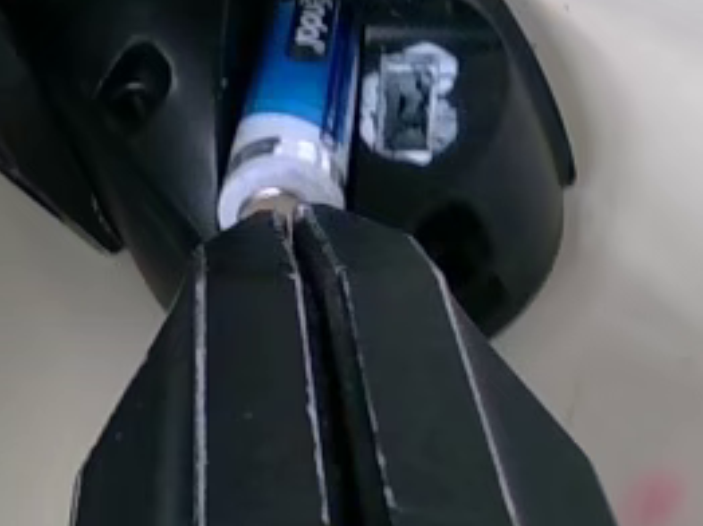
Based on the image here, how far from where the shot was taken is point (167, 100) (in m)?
0.13

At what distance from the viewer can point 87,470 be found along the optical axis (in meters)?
0.07

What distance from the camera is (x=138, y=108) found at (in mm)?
133

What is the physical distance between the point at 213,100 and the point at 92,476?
0.236 ft

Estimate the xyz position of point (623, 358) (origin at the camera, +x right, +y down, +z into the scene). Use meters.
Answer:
(0.036, 0.012, 0.149)

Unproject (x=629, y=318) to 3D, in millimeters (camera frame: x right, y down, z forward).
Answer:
(37, 7, 152)

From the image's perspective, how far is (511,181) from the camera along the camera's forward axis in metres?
0.14

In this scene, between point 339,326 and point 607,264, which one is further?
point 607,264

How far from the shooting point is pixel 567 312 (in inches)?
6.00

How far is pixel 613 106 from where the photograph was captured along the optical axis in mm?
167

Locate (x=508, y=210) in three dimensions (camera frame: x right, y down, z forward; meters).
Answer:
(0.019, -0.007, 0.138)

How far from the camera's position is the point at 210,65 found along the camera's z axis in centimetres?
13.0

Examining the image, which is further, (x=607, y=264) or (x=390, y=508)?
(x=607, y=264)

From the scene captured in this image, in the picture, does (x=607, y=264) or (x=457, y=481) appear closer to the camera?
(x=457, y=481)

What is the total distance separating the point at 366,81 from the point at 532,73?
2.5 centimetres

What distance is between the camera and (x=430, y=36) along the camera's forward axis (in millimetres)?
138

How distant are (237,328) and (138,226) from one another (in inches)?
2.55

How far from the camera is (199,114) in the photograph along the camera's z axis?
12.9 cm

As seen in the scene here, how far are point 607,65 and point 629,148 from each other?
0.01m

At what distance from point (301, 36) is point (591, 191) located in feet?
0.17
